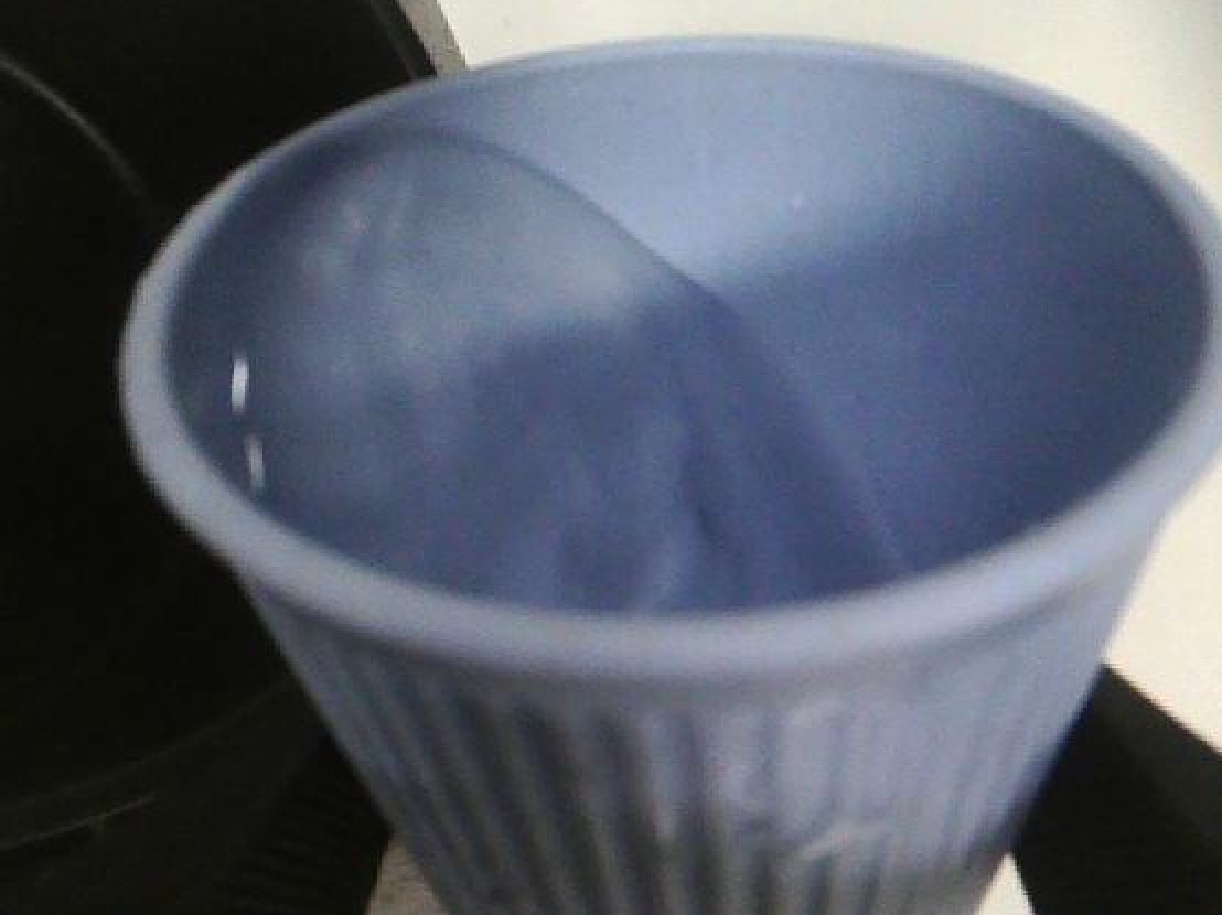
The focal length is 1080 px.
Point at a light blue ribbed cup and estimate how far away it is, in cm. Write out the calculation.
Location: (709, 733)
Edges: (170, 507), (1172, 507)
Apparent size = 1172 - 170 = 1002 px
True size ≈ 5.8 cm
Distance = focal length * true size / apparent size = 1080 * 5.8 / 1002 = 6.3 cm
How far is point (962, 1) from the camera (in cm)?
33.6
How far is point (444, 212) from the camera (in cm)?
10.8
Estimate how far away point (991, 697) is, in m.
0.067
